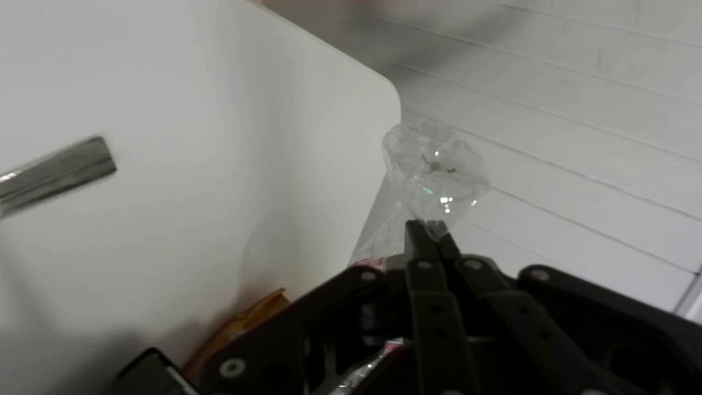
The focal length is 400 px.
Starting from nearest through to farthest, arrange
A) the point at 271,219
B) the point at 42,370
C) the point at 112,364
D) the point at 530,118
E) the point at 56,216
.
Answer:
the point at 56,216, the point at 42,370, the point at 112,364, the point at 271,219, the point at 530,118

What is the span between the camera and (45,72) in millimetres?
165

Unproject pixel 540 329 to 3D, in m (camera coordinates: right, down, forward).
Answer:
(0.042, 0.029, 0.090)

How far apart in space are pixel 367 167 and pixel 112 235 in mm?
251

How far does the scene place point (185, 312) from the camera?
0.961 ft

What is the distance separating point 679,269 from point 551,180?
25.6 cm

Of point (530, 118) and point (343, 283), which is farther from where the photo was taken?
point (530, 118)

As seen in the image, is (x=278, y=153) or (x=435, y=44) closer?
(x=278, y=153)

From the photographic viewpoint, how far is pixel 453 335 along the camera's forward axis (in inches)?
3.46

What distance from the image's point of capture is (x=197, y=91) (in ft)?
0.733

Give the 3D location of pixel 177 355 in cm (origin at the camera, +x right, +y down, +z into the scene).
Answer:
(-13.4, 11.9, 30.6)

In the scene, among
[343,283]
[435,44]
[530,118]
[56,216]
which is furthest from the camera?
[435,44]

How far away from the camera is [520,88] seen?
788 mm

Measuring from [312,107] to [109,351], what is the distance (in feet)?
0.699

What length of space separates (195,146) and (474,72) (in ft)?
2.367

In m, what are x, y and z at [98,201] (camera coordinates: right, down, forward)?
(-0.131, 0.001, 0.207)

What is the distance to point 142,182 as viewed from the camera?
22.2 centimetres

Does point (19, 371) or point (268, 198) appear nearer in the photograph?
point (19, 371)

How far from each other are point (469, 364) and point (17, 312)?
0.226 metres

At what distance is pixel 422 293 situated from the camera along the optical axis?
10.4 cm

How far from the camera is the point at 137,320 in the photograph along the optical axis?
10.31 inches

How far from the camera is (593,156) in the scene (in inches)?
29.29

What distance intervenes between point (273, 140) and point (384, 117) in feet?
0.480
